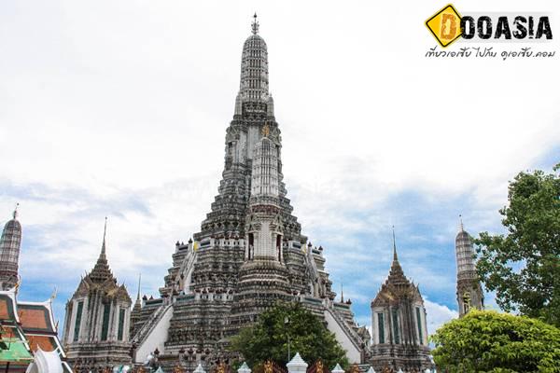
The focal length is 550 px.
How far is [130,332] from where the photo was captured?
44469 millimetres

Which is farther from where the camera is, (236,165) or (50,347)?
(236,165)

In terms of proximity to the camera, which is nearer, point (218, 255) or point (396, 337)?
point (396, 337)

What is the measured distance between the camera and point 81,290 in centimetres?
3984

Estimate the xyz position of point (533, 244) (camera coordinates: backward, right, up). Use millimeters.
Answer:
(-21359, 9882, -2275)

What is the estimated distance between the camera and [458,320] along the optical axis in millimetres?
17250

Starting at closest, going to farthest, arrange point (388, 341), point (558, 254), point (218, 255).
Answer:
1. point (558, 254)
2. point (388, 341)
3. point (218, 255)

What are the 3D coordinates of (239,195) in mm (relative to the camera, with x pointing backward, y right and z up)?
(-52625, -3901, -852)

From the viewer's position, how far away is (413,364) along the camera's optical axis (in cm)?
3722

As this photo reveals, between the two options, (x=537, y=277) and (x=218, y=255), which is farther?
(x=218, y=255)

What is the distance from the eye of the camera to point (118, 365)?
119ft

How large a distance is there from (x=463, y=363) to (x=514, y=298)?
22.3 ft

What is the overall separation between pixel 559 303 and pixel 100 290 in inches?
1207

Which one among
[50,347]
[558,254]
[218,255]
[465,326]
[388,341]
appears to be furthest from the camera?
[218,255]

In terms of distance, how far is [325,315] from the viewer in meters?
41.6

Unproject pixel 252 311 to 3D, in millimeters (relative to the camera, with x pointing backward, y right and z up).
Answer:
(-37688, -1895, -8638)

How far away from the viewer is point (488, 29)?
21797 millimetres

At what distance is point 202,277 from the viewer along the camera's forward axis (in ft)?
149

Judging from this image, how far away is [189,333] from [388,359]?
14.3 m

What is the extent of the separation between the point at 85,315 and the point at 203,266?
10.9 meters

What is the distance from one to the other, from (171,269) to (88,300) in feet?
42.8

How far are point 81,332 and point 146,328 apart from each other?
456 centimetres

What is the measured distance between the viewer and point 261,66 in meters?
59.8
